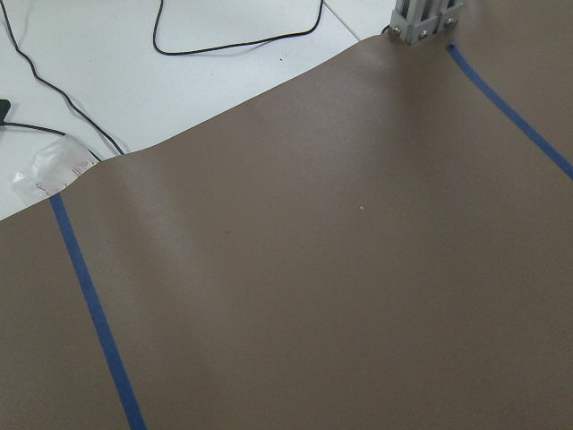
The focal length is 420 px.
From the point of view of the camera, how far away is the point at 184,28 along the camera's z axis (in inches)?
21.37

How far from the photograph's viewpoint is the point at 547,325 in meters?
0.30

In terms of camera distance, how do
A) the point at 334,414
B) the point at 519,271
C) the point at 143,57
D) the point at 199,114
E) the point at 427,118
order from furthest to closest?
the point at 143,57
the point at 199,114
the point at 427,118
the point at 519,271
the point at 334,414

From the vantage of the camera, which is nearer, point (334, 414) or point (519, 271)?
point (334, 414)

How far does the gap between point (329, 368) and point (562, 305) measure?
18.2 cm

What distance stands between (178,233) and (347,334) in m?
0.16

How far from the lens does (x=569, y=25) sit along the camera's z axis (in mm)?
428

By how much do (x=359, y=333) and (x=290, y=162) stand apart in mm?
162

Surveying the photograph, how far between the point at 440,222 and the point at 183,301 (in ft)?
0.72

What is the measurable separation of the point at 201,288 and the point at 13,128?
324 mm

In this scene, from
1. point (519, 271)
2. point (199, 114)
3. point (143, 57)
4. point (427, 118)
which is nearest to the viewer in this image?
point (519, 271)

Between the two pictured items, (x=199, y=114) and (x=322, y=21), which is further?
(x=322, y=21)

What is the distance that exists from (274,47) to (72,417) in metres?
0.45

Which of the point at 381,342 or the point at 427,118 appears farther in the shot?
the point at 427,118

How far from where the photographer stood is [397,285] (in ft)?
1.07

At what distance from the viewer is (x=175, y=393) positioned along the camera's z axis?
302mm

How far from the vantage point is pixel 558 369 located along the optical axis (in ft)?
0.96

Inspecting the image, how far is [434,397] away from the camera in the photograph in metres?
0.29

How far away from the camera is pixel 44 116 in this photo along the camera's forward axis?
48.0cm

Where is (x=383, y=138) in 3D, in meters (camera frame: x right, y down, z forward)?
(0.090, -0.073, 0.385)

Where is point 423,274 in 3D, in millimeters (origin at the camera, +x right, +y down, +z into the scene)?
(108, 46, 328)

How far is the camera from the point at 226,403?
29.7cm

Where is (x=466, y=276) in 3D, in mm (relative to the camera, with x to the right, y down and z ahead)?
(140, 47, 325)
